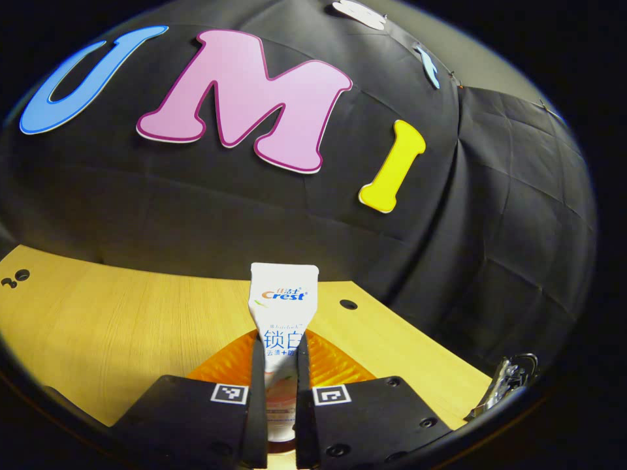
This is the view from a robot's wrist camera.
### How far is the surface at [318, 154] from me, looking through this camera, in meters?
0.393 meters

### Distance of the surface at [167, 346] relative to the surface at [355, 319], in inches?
16.2 inches

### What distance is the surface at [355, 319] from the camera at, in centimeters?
46.9 centimeters

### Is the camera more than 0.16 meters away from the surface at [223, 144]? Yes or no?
yes

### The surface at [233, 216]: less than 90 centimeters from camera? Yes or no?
yes

